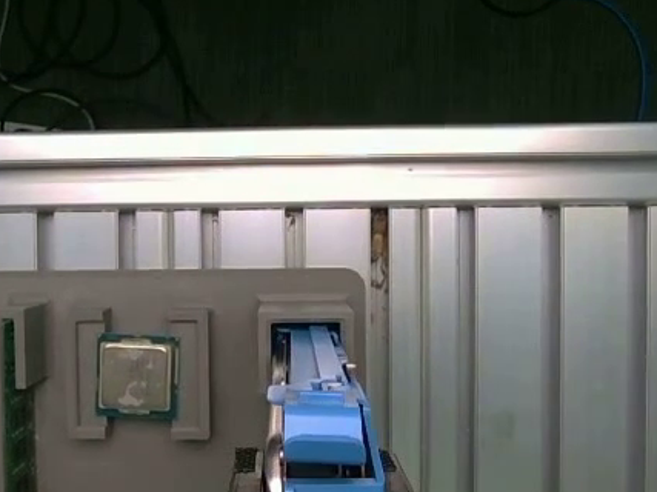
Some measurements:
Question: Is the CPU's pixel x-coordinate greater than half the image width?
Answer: No

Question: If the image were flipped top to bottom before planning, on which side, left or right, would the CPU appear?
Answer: Left

